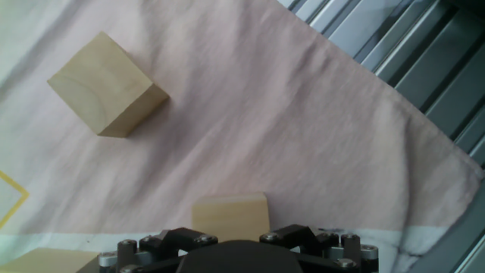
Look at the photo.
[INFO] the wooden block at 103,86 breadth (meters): 0.076
